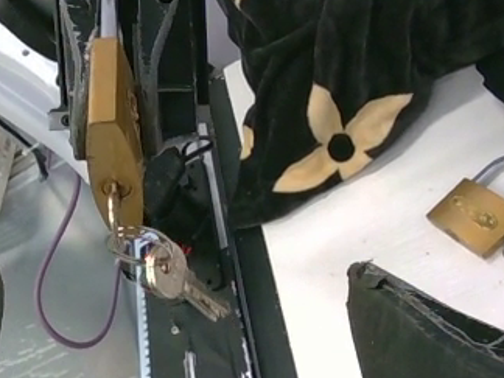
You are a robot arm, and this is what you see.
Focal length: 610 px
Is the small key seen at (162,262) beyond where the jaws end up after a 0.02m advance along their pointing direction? Yes
